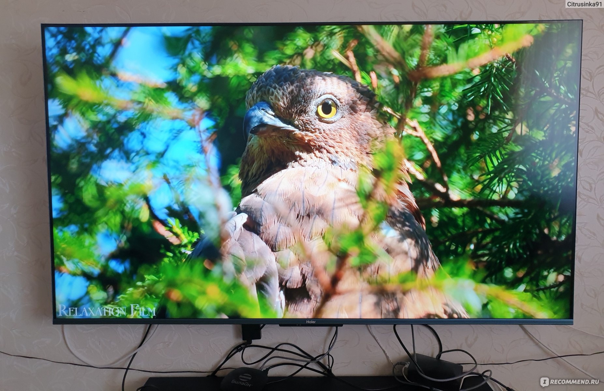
**Question:** From where this photo was taken, how far away is the television screen at x=314, y=172? I need it in m. Answer in JSON.
**Answer:** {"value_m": 1.27}

